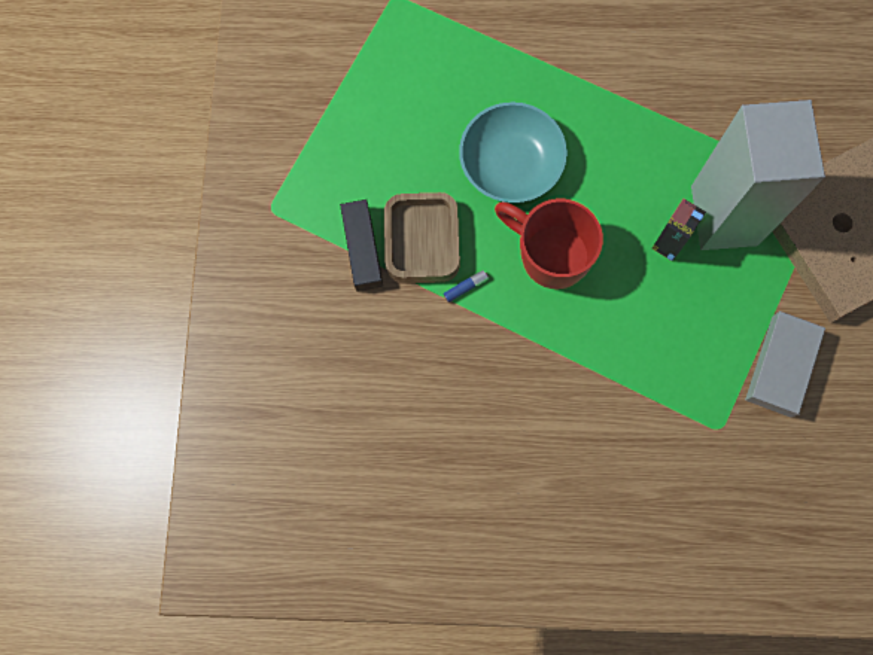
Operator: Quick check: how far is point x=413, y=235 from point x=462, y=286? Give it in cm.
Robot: 6.9
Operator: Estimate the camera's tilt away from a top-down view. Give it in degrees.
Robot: 12
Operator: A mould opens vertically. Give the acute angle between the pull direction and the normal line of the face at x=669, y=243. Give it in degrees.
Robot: 90
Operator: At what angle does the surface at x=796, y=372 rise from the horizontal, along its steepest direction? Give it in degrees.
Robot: 0
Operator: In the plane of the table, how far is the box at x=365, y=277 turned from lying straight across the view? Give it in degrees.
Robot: 79
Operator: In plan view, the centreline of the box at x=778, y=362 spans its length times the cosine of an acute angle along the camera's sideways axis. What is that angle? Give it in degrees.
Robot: 68
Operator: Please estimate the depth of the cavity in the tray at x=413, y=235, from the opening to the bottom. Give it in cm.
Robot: 1.6
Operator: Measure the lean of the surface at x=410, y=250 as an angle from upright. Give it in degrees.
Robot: 90
